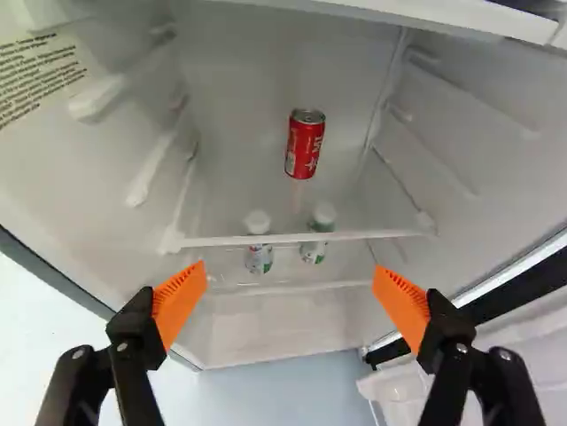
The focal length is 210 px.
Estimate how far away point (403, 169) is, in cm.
39.4
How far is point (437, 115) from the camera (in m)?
0.315
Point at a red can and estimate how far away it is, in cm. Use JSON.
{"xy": [304, 145], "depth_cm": 33.6}
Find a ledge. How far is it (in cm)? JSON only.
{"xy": [426, 13], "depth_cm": 13.6}
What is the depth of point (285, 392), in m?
0.502
